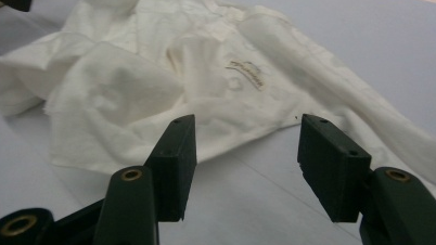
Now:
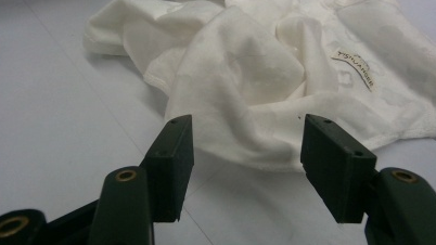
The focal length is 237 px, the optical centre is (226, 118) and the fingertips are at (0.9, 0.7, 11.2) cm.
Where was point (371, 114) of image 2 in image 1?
[250, 110]
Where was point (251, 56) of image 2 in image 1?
[126, 82]
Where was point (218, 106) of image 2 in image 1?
[93, 133]
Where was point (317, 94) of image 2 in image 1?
[191, 102]
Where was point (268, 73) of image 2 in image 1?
[147, 92]
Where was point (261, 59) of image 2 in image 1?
[138, 82]
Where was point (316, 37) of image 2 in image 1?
[201, 53]
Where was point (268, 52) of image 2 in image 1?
[143, 75]
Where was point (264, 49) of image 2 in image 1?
[138, 73]
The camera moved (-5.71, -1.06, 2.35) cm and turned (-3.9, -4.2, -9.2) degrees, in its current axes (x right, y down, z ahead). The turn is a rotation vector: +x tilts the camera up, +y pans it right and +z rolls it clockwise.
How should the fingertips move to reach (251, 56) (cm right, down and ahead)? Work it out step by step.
Match in image 1: (126, 82)
Lens distortion: small
Corrected for the turn = (126, 82) rotated by (3.9, 4.2, 9.2) degrees = (153, 52)
Disparity in x = 153 - 251 = -98 px
Pixels from centre = 153 - 226 = -73 px
Depth = (focal length · move right - pixels from centre · move ahead) / disparity = (237 · (-5.71) - (-73) · 2.35) / (-98) = (-1353.27 - (-171.55)) / (-98) = -1181.72 / (-98) = 12.1 cm
Right of the camera = (x - centre x) · depth / focal length = (251 - 226) · 12.1 / 237 = 1.3 cm
Down from the camera = (y - centre y) · depth / focal length = (56 - 118) · 12.1 / 237 = -3.2 cm
Offset = (right, down, depth) - fingertips = (1.3, -3.2, 12.1) - (0.9, 0.7, 11.2) = (0.4, -3.9, 0.9) cm
If I closed now, would that point be between the fingertips? no
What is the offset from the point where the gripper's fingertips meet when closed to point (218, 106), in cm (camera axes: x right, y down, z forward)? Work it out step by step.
Match in image 1: (93, 133)
Lens distortion: small
Corrected for the turn = (93, 133) rotated by (3.9, 4.2, 9.2) degrees = (115, 97)
Disparity in x = 115 - 218 = -103 px
Pixels from centre = 115 - 226 = -111 px
Depth = (focal length · move right - pixels from centre · move ahead) / disparity = (237 · (-5.71) - (-111) · 2.35) / (-103) = (-1353.27 - (-260.85)) / (-103) = -1092.42 / (-103) = 10.6 cm
Right of the camera = (x - centre x) · depth / focal length = (218 - 226) · 10.6 / 237 = -0.4 cm
Down from the camera = (y - centre y) · depth / focal length = (106 - 118) · 10.6 / 237 = -0.5 cm
Offset = (right, down, depth) - fingertips = (-0.4, -0.5, 10.6) - (0.9, 0.7, 11.2) = (-1.3, -1.2, -0.6) cm
If I closed now, would that point be between the fingertips? maybe
